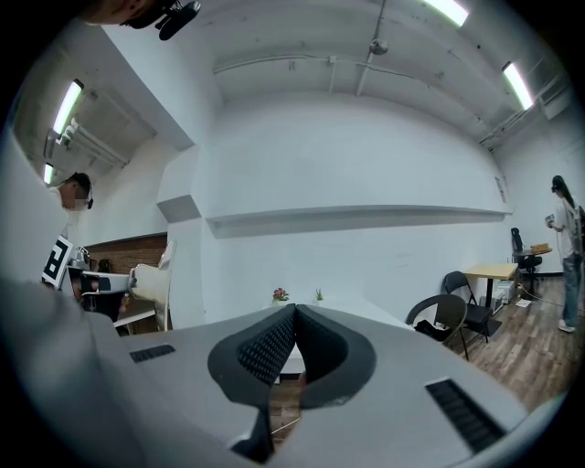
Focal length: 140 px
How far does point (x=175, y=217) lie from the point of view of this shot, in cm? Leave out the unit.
101.0
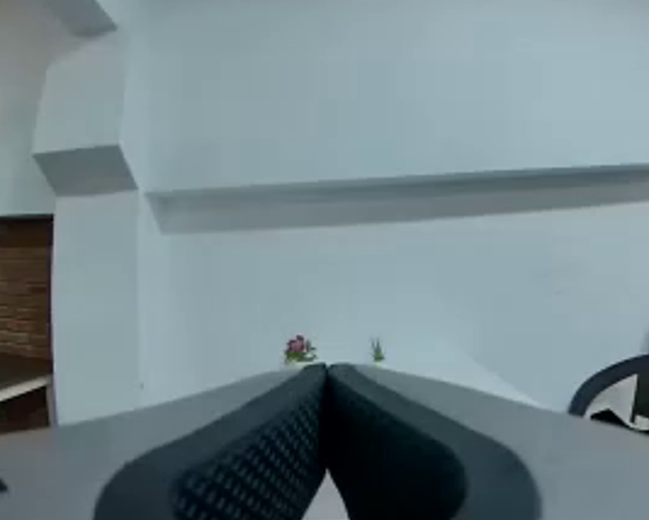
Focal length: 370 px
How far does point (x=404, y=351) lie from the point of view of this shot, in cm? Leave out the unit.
151.9
